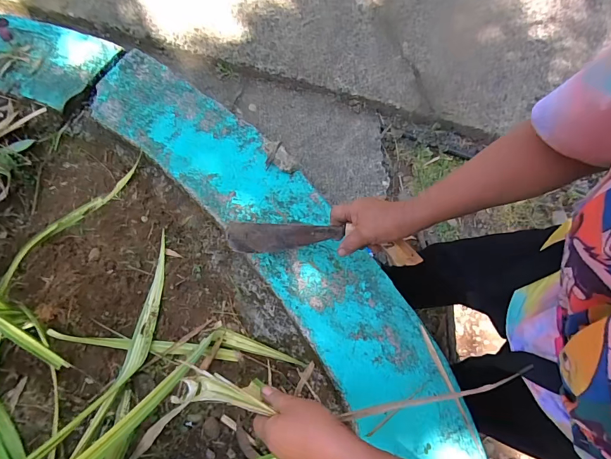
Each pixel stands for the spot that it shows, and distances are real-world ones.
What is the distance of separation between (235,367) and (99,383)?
23.5cm

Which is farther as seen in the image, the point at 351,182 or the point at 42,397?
the point at 351,182

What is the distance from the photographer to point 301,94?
3.933 feet

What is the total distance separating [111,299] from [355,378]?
0.452 metres

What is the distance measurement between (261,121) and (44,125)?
0.587m

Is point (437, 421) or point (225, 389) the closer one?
point (225, 389)

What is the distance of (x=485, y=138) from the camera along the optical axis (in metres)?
1.217

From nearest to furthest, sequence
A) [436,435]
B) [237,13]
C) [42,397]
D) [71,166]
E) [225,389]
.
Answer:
[225,389]
[436,435]
[42,397]
[71,166]
[237,13]

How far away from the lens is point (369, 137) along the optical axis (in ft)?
3.911

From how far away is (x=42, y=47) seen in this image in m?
0.774

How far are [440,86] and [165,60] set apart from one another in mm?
938

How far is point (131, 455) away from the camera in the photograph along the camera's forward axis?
596 mm

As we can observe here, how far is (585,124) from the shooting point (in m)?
0.279

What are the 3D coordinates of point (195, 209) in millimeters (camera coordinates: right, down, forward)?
(-212, -39, 700)

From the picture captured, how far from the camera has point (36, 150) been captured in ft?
2.408

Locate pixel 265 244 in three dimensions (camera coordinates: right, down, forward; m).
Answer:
(-0.062, 0.023, 0.561)

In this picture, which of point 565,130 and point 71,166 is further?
point 71,166

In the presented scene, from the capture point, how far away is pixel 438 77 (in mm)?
1262

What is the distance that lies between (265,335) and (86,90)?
2.007 feet

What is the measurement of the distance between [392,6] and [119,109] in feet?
3.699

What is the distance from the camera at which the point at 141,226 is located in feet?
2.331

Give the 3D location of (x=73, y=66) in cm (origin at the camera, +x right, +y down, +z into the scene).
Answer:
(-47.4, -33.4, 75.9)

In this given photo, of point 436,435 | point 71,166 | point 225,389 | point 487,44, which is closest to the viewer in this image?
point 225,389
